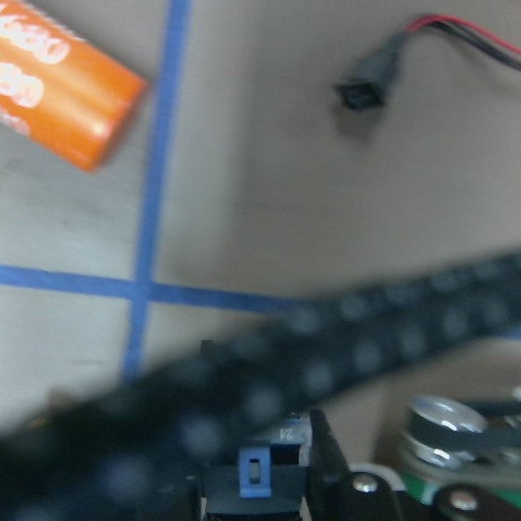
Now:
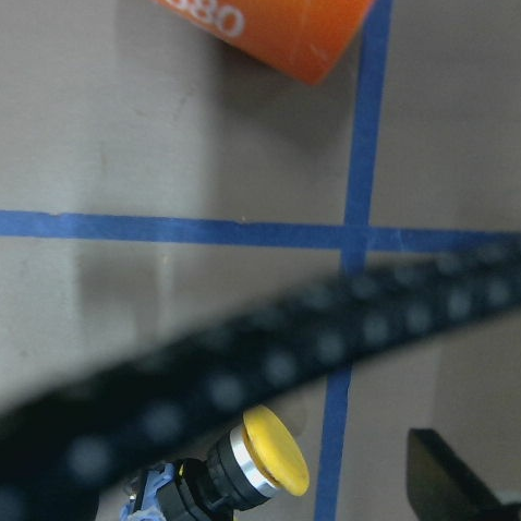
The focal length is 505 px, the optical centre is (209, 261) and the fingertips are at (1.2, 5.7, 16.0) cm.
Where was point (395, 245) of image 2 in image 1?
[174, 299]
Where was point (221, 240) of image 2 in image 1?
[31, 284]
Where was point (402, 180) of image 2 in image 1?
[180, 248]
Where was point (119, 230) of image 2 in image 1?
out of view
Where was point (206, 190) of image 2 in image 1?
[19, 244]
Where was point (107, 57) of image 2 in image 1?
out of view
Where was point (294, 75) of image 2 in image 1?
[77, 166]
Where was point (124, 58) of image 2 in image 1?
out of view
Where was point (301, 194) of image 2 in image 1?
[98, 253]
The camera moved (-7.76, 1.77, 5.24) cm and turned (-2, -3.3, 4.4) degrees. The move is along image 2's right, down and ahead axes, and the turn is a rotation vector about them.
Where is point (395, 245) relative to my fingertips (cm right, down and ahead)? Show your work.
Same point in image 1: (174, 299)
Lens distortion: small
With the camera's turn undone = (174, 299) rotated by (2, 3.3, -4.4) degrees = (205, 283)
Shift in x = 205 - 395 = -190 px
Pixels from centre = 205 - 209 = -4 px
Depth = (focal length * move right - pixels from centre * move ahead) / shift = (505 * (-7.76) - (-4) * 5.24) / (-190) = (-3918.8 - (-20.96)) / (-190) = -3897.84 / (-190) = 20.5 cm
Right of the camera = (x - centre x) * depth / focal length = (395 - 209) * 20.5 / 505 = 7.6 cm
Down from the camera = (y - centre y) * depth / focal length = (245 - 261) * 20.5 / 505 = -0.6 cm
Offset = (right, down, depth) - fingertips = (7.6, -0.6, 20.5) - (1.2, 5.7, 16.0) = (6.4, -6.3, 4.5) cm
Between the fingers? no
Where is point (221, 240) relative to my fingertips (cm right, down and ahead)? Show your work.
Same point in image 1: (31, 284)
Lens distortion: small
With the camera's turn undone = (31, 284) rotated by (2, 3.3, -4.4) degrees = (65, 278)
Shift in x = 65 - 221 = -156 px
Pixels from centre = 65 - 209 = -144 px
Depth = (focal length * move right - pixels from centre * move ahead) / shift = (505 * (-7.76) - (-144) * 5.24) / (-156) = (-3918.8 - (-754.56)) / (-156) = -3164.24 / (-156) = 20.3 cm
Right of the camera = (x - centre x) * depth / focal length = (221 - 209) * 20.3 / 505 = 0.5 cm
Down from the camera = (y - centre y) * depth / focal length = (240 - 261) * 20.3 / 505 = -0.8 cm
Offset = (right, down, depth) - fingertips = (0.5, -0.8, 20.3) - (1.2, 5.7, 16.0) = (-0.7, -6.5, 4.3) cm
Between the fingers? no
